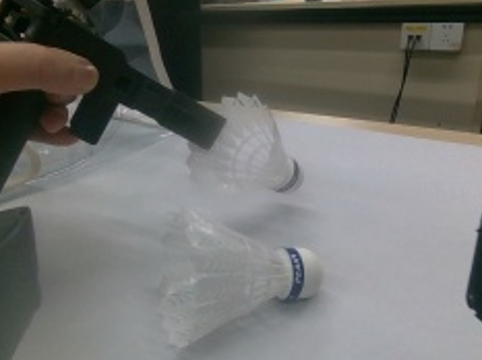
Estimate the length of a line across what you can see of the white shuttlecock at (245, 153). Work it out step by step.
Real size ≈ 5.9 cm
Opposite edges: (244, 190), (247, 97)
Apparent size = √((247 − 244)² + (190 − 97)²) = 93 px
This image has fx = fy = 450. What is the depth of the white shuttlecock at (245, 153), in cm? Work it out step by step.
Distance = focal length × real size / apparent size = 450 × 5.9 / 93 = 28.5 cm
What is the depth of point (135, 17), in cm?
43.0
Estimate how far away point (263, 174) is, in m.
0.287
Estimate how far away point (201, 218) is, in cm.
20.6
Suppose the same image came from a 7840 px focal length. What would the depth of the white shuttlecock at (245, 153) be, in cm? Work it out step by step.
Distance = focal length × real size / apparent size = 7840 × 5.9 / 93 = 497.4 cm
